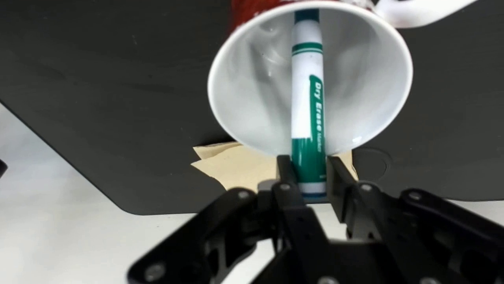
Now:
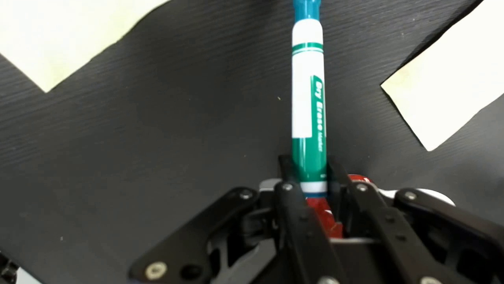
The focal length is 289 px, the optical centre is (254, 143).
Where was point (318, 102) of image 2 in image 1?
moved
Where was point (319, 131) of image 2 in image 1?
moved
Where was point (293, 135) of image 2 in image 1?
moved
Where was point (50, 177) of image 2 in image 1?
out of view
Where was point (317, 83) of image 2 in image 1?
moved
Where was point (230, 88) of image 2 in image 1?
out of view
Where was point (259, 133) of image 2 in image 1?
out of view
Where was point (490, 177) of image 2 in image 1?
out of view
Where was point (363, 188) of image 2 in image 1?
on the gripper
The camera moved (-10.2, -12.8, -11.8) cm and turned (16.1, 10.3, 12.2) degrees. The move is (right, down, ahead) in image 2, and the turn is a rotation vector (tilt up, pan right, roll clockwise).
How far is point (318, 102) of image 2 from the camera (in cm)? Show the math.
Same point in image 1: it moved, so can't triangulate
Depth ≈ 15.4 cm
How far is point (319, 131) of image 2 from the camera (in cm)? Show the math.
Same point in image 1: it moved, so can't triangulate
Depth ≈ 15.3 cm
